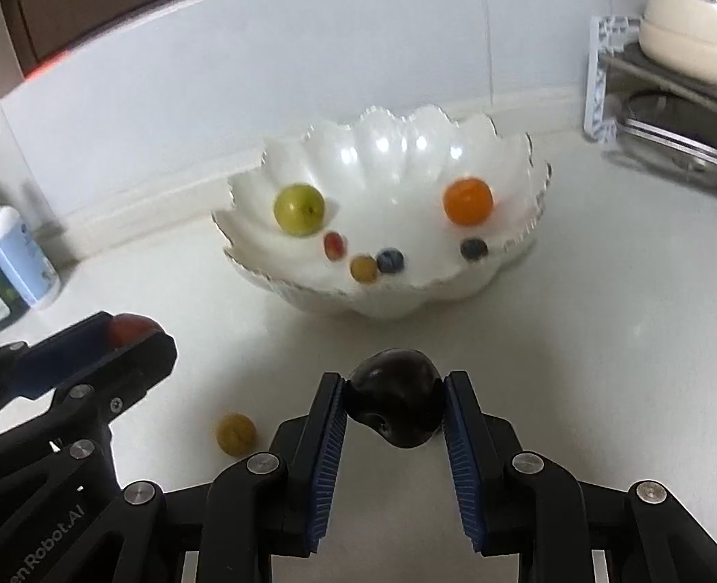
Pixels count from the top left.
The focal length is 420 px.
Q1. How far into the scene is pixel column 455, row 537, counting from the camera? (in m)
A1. Looks like 0.196 m.

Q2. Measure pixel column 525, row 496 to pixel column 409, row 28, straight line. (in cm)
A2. They're about 45.5 cm apart.

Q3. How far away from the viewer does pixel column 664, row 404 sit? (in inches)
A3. Approximately 8.4 in.

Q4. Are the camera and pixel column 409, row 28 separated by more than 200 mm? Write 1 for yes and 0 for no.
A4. 1

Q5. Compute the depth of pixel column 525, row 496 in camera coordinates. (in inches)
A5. The camera is 2.8 in from pixel column 525, row 496.

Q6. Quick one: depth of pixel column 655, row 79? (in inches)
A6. I'd say 11.7 in.

